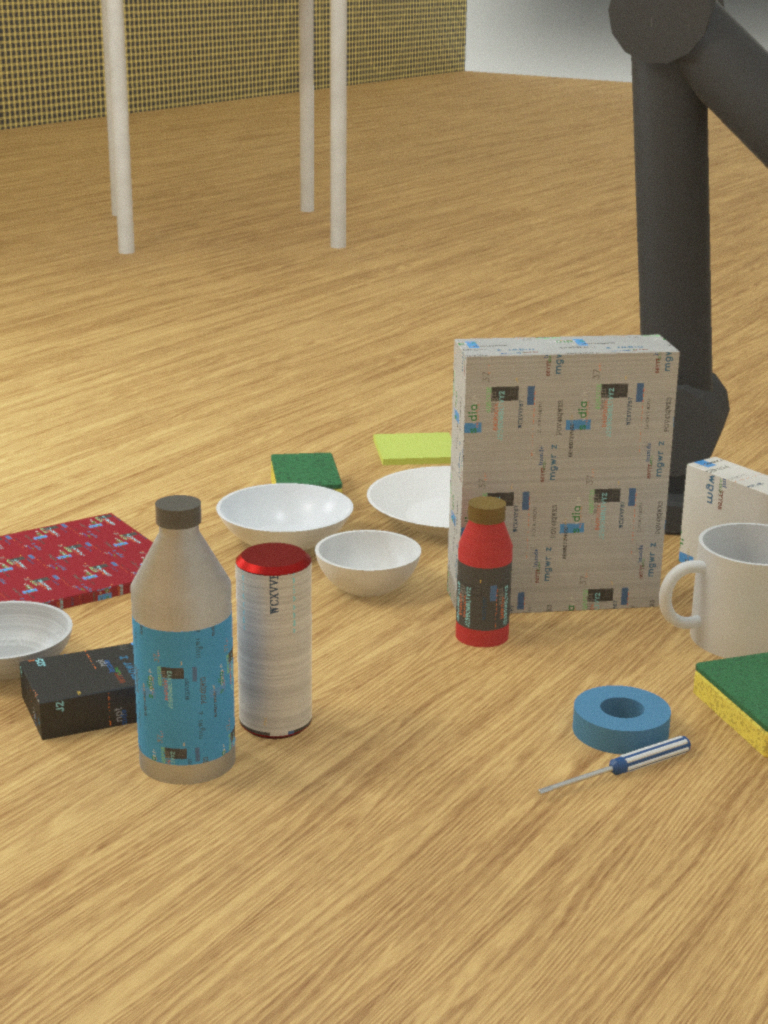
(1) Depth to the screwdriver located at (632,761), please. (in meters) No need to be exact.
Solution: 1.1 m
(2) Looking at this photo, what's the depth of the spot at pixel (127,476), in meters? No need to be exact.
Solution: 1.6 m
(3) From this vantage point, how far off is the spot at pixel (233,516), in meters? No need to be exact.
Solution: 1.5 m
(4) For this photo, is the spot at pixel (188,558) or the box located at (567,463) closer to the camera?
Solution: the spot at pixel (188,558)
(5) Let me know the depth of the bowl located at (368,556). (in meters) No need to be exact.
Solution: 1.4 m
(6) Compute the depth of the bottle located at (484,575) in camera coordinates. (in meters) No need to be exact.
Solution: 1.2 m
(7) What's the distance to the spot at pixel (673,352) from the camera position, in meters? No need to be exact.
Solution: 1.2 m
